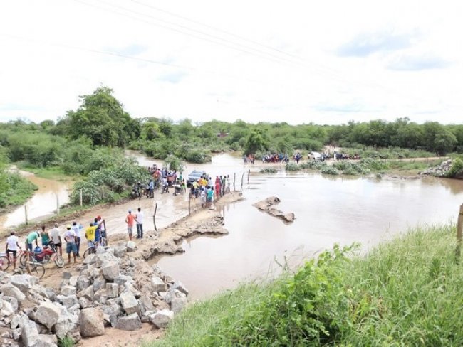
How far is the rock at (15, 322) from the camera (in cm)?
761.7
